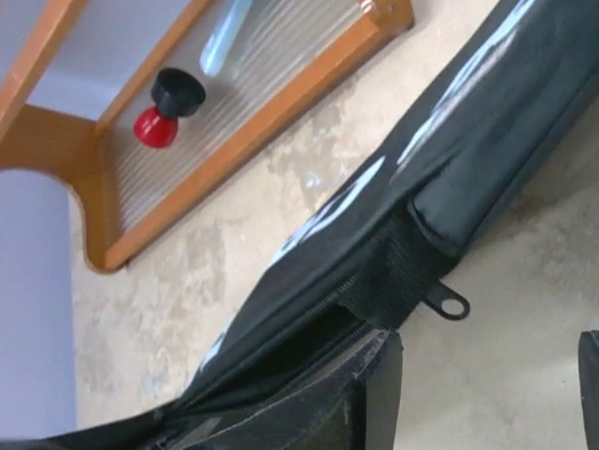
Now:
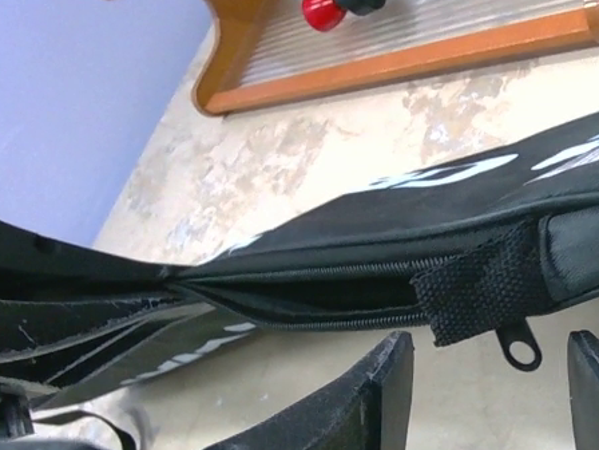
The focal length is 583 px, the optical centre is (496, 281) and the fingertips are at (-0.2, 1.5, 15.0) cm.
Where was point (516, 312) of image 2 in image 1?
[429, 280]
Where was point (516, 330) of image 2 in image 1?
[437, 292]
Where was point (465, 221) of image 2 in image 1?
[356, 237]
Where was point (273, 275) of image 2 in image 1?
[245, 362]
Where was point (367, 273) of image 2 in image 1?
[311, 318]
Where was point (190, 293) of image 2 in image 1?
[189, 419]
